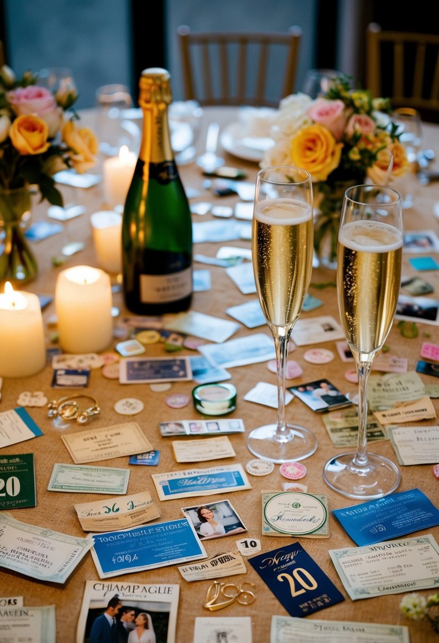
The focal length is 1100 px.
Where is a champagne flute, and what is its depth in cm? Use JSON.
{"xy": [367, 319], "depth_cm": 91.1}
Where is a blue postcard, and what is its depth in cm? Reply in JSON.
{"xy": [145, 547], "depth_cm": 89.5}
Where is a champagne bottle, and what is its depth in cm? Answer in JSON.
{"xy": [157, 212], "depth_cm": 122.5}
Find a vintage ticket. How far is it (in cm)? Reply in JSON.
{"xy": [200, 482], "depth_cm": 96.3}
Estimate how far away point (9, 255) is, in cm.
128.4
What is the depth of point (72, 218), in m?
1.458
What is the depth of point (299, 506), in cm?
93.5
